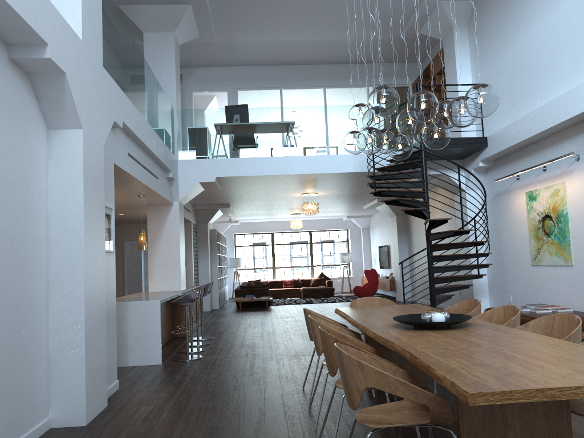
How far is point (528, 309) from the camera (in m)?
7.217
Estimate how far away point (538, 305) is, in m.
7.595
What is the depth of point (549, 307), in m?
7.278
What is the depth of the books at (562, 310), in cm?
696.9
